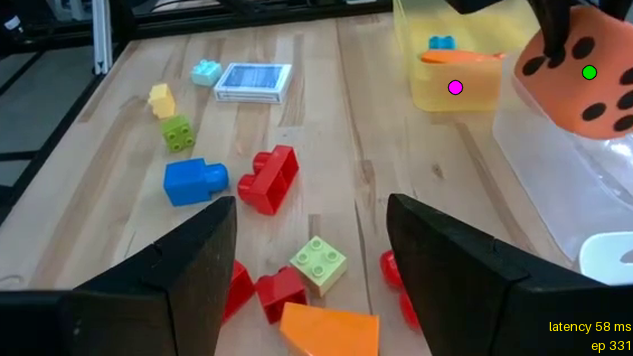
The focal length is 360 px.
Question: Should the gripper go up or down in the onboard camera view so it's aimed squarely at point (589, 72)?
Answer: up

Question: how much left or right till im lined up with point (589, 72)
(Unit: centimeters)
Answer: 21 cm to the right

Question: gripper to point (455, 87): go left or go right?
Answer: right

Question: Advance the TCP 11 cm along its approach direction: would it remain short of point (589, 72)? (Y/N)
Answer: Y

